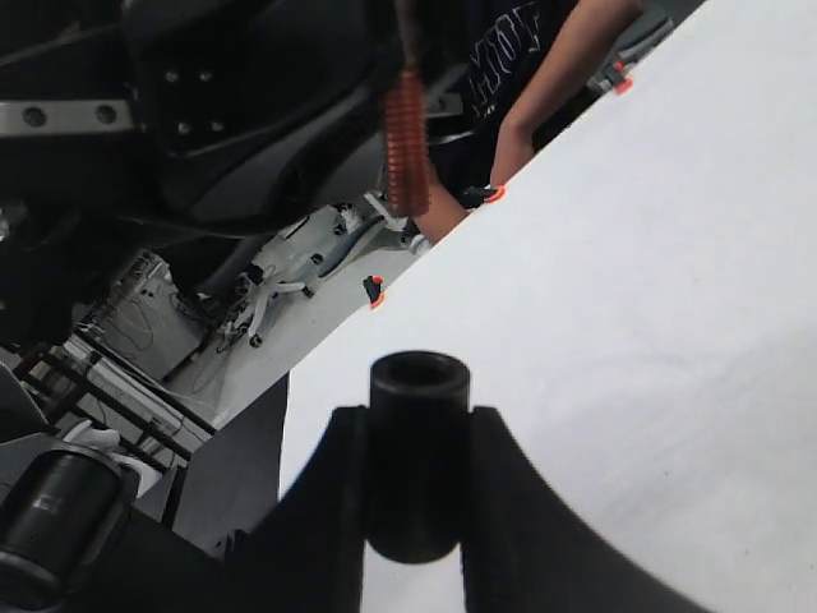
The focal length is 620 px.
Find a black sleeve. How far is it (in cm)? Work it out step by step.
Pixel: (419, 511)
Endpoints: (412, 564), (421, 352)
Apparent span = √((421 − 412)² + (564 − 352)²) = 212 px
Physical span ≈ 3.6 cm
Distance from the camera = focal length × physical span ÷ apparent span = 620 × 3.6 ÷ 212 = 10.5 cm
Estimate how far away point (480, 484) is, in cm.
9.1
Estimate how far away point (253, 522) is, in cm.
52.6
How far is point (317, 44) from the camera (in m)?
0.111
